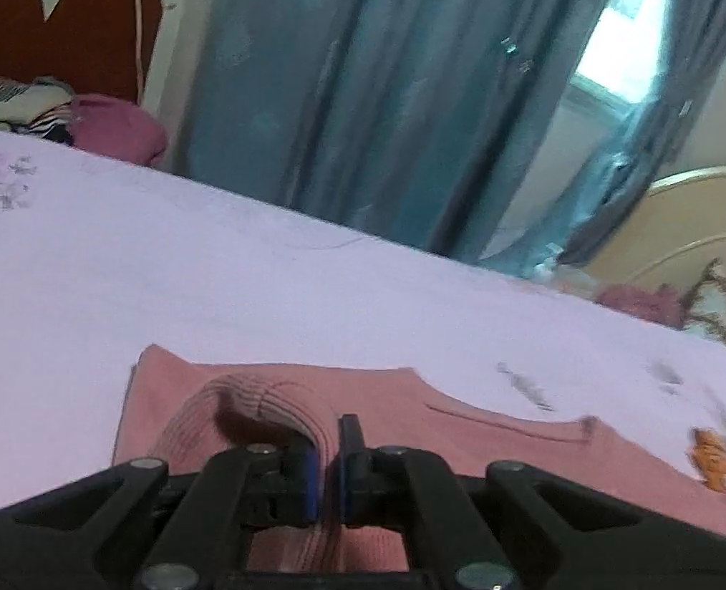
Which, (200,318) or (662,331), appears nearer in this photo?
(200,318)

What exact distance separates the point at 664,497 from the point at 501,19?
1.099m

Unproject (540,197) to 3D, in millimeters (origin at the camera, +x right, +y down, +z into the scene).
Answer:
(496, -271, 1415)

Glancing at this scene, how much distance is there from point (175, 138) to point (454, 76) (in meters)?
0.733

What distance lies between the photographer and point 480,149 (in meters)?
1.253

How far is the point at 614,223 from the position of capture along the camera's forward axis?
52.46 inches

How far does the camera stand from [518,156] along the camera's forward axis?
48.64 inches

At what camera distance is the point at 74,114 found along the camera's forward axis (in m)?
1.099

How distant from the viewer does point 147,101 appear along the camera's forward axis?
4.034 ft

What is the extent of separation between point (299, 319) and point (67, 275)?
174 mm

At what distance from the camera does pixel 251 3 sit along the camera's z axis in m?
1.085

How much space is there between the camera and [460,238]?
1.368 metres

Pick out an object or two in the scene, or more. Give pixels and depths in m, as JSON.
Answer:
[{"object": "floral bed sheet", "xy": [54, 350], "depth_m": 0.278}, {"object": "pink knitted garment", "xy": [484, 443], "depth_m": 0.348}]

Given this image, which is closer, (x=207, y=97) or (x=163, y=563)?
(x=163, y=563)

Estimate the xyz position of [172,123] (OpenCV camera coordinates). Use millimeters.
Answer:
(-499, -455, 1293)

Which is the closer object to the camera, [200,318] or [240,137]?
[200,318]

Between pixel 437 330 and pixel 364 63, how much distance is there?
91.1 cm

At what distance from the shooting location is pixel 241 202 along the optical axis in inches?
20.16
